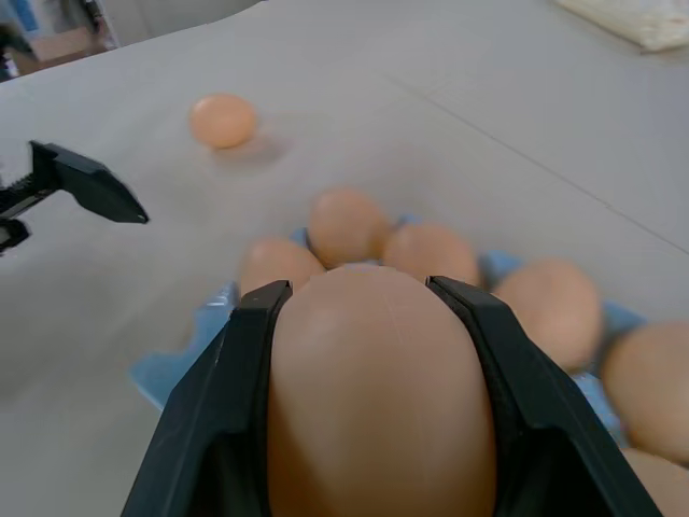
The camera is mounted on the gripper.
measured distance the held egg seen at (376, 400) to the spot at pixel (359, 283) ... 23 mm
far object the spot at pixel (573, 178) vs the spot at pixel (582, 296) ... The spot at pixel (573, 178)
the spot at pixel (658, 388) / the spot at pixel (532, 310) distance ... 47 mm
